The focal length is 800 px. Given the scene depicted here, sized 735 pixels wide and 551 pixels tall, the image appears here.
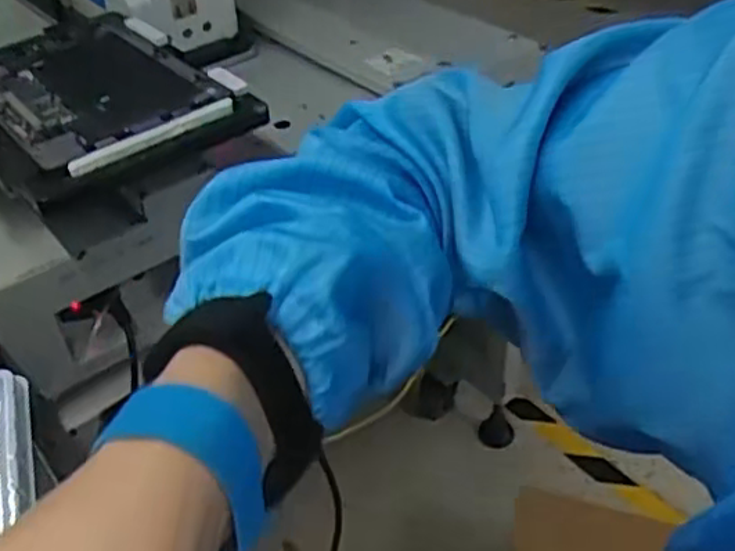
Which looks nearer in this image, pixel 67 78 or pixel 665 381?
pixel 665 381

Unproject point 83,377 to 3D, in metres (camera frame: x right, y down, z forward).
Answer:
(-0.259, 0.093, 0.719)

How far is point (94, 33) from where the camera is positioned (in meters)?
0.824

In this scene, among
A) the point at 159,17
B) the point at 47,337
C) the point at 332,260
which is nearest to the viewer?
the point at 332,260

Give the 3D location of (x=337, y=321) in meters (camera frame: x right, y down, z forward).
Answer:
(-0.010, 0.015, 0.258)

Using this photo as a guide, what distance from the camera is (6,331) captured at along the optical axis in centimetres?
64.4

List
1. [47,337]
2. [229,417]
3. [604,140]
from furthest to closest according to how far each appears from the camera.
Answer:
[47,337] > [604,140] > [229,417]

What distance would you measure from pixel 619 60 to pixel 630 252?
8.2 centimetres

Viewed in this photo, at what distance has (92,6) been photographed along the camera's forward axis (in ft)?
3.349

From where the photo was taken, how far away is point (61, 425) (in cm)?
72.6

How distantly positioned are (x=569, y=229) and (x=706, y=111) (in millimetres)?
72

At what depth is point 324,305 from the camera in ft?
0.836

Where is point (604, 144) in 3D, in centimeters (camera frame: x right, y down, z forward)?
(8.4, -4.6, 28.7)

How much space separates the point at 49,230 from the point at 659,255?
0.551 metres

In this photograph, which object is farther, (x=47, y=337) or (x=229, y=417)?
(x=47, y=337)

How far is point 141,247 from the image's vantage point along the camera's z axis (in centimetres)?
70.2

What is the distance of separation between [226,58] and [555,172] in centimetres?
75.6

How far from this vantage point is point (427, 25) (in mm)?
1035

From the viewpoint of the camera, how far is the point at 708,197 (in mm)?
257

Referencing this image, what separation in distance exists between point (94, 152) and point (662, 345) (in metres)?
0.461

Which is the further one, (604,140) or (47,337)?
(47,337)

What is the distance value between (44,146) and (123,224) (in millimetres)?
106

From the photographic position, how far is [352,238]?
270 millimetres
